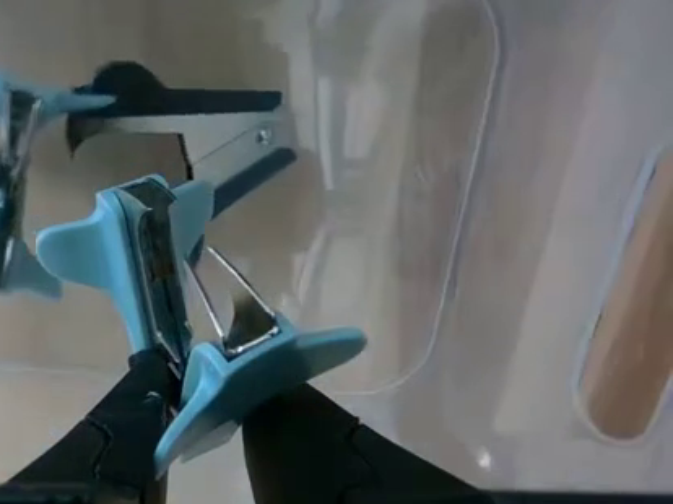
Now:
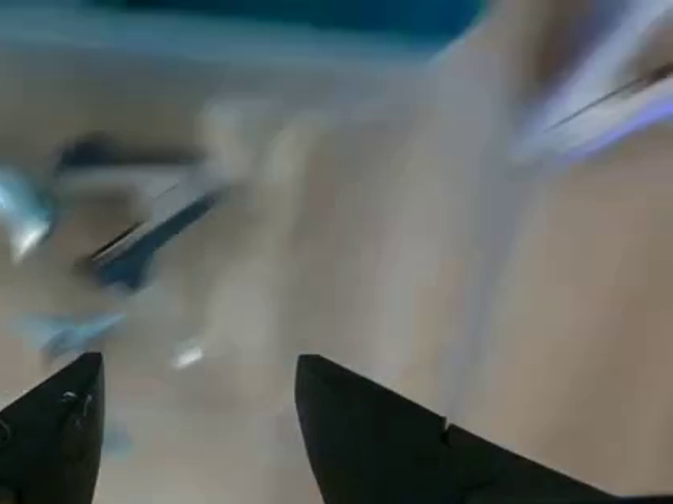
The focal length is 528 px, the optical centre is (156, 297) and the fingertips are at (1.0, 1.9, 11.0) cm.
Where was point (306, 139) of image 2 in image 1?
[416, 51]
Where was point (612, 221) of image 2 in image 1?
out of view
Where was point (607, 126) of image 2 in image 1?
out of view
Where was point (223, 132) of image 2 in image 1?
[293, 60]
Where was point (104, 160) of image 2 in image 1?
[136, 97]
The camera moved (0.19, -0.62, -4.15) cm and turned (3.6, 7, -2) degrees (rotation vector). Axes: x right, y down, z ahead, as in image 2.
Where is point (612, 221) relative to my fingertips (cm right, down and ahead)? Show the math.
In image 1: out of view, so can't triangulate
Depth by eye ≈ 19.1 cm
Right of the camera ≈ 16.7 cm
Down from the camera ≈ -2.8 cm
Offset = (right, down, depth) - fingertips = (16.7, -2.8, 19.1) - (1.0, 1.9, 11.0) = (15.7, -4.7, 8.1) cm
Between the fingers? no
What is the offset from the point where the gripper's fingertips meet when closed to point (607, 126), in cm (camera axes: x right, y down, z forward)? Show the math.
In image 1: out of view, so can't triangulate
Depth by eye ≈ 16.8 cm
Right of the camera ≈ 14.5 cm
Down from the camera ≈ -5.5 cm
Offset = (right, down, depth) - fingertips = (14.5, -5.5, 16.8) - (1.0, 1.9, 11.0) = (13.5, -7.4, 5.8) cm
Between the fingers? no
